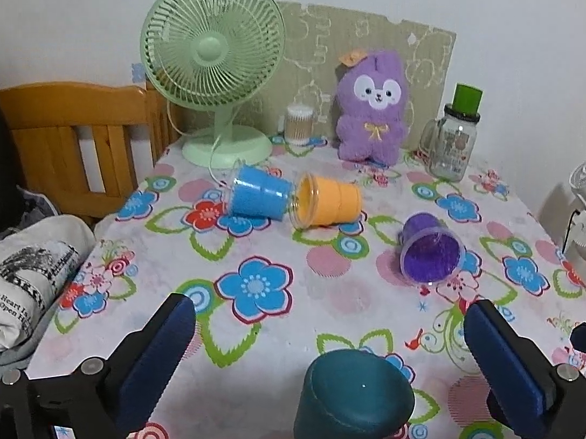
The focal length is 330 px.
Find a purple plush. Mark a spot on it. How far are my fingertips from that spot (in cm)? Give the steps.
Where the fingertips would meet: pixel (326, 289), depth ≈ 13.1 cm
Purple plush: pixel (373, 107), depth ≈ 59.6 cm
Forward = object depth − fingertip depth = 59.6 − 13.1 = 46.5 cm
Right of the fingertips ≈ 8.6 cm
Down from the fingertips ≈ -21.1 cm
Distance = √(forward² + right² + down²) = √(46.5² + 8.6² + (-21.1)²) = 51.8 cm
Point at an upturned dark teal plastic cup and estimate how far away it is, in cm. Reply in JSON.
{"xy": [351, 409], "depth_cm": 14.8}
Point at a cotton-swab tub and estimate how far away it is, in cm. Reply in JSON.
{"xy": [298, 124], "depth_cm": 65.7}
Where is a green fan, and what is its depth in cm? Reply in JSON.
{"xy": [216, 64], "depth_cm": 42.3}
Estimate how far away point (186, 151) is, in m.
0.58
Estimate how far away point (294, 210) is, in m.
0.47
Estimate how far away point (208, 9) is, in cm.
38.4
